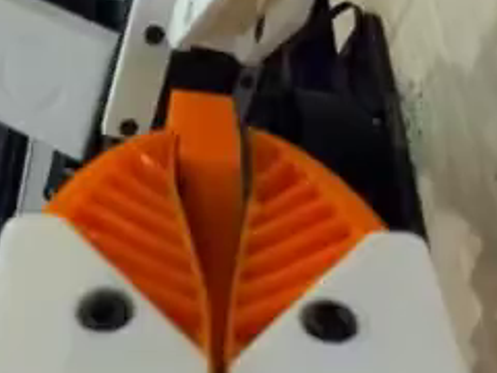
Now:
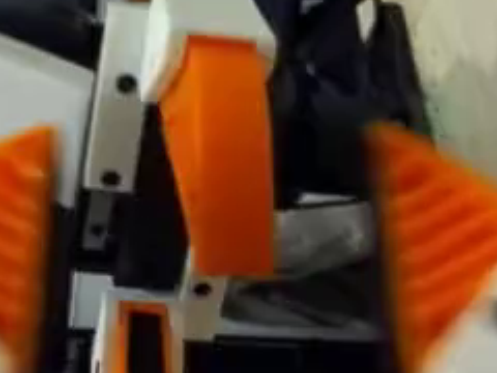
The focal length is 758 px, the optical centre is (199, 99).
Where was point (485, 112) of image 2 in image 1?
[463, 110]
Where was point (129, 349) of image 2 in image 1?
hidden
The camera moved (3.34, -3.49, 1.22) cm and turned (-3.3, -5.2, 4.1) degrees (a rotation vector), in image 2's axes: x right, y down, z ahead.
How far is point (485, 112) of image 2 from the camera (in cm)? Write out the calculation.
In image 1: (463, 110)
Lens distortion: small
Corrected for the turn = (463, 110) rotated by (3.3, 5.2, -4.1) degrees = (542, 44)
Parallax in y = 44 - 112 = -68 px
Pixels from centre = 44 - 99 = -55 px
Depth = (focal length · move down - pixels from centre · move ahead) / parallax = (758 · (-3.49) - (-55) · 1.22) / (-68) = (-2645.42 - (-67.1)) / (-68) = -2578.32 / (-68) = 37.9 cm
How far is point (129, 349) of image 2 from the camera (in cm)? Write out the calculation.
In image 1: hidden, so can't triangulate
Depth ≈ 28.8 cm
